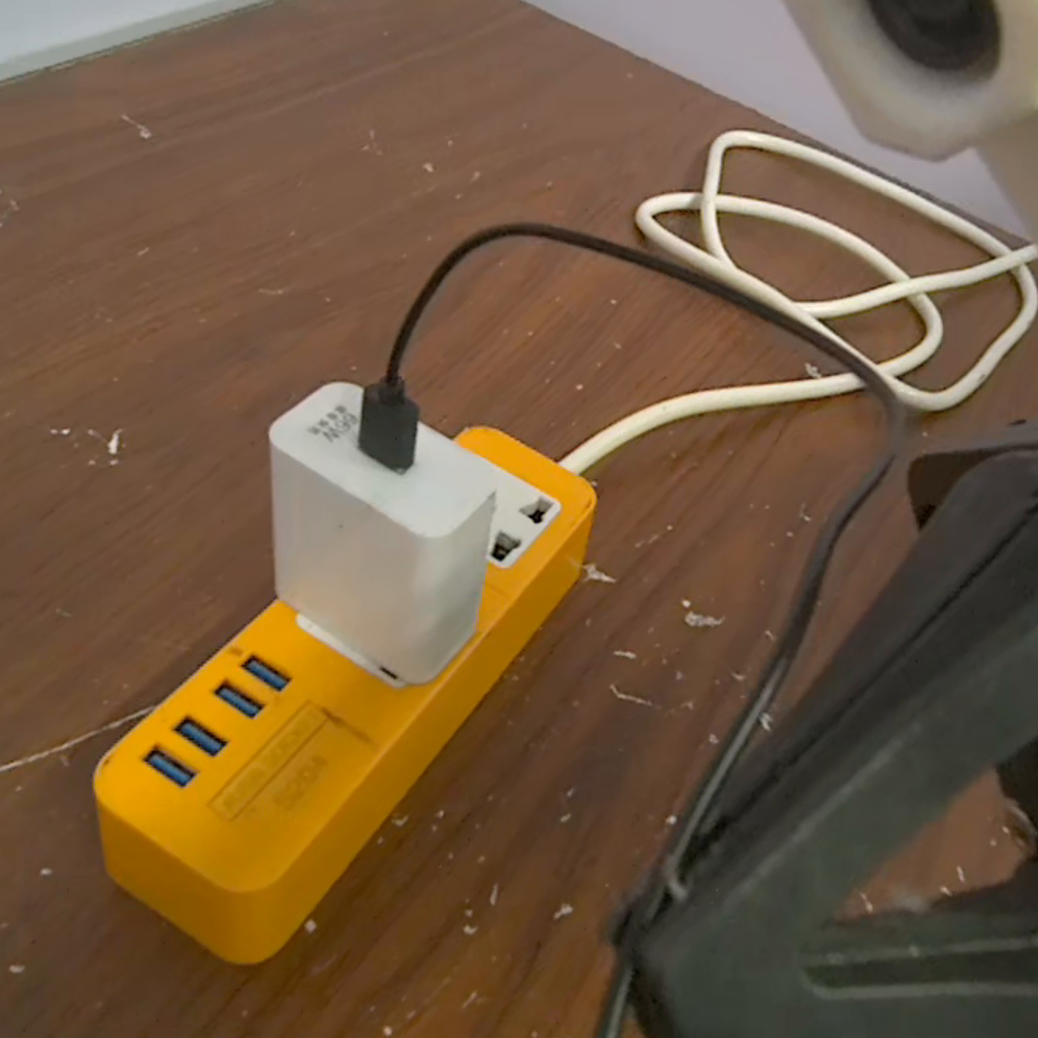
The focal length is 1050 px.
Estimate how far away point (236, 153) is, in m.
0.476
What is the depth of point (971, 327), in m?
0.516
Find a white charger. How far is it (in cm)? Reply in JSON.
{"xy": [378, 536], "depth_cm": 24.0}
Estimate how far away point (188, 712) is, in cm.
24.5
